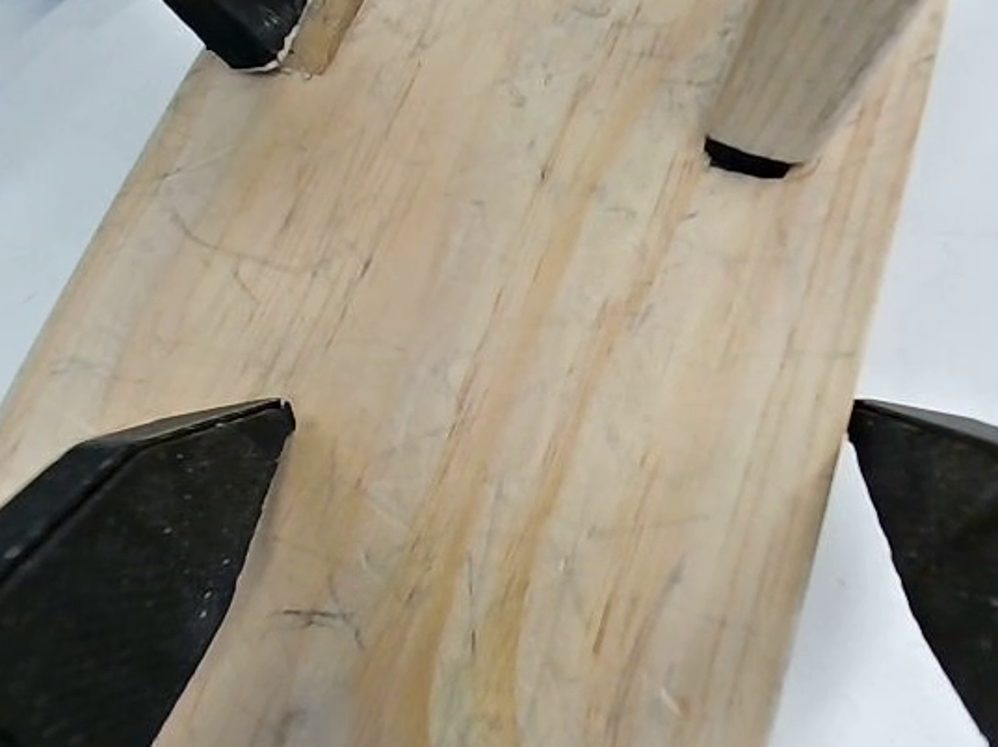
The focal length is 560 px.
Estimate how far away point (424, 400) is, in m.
0.10
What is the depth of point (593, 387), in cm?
9.3
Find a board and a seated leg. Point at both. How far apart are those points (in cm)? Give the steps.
Board: pixel (523, 402), depth: about 9.4 cm
Seated leg: pixel (829, 13), depth: about 8.1 cm
Offset in the image plane: about 7.2 cm
Depth offset = 9.4 - 8.1 = 1.3 cm
Distance = sqrt(offset in the image plane^2 + depth offset^2) = sqrt(7.2^2 + 1.3^2) = 7.3 cm
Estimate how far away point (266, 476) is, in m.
0.09
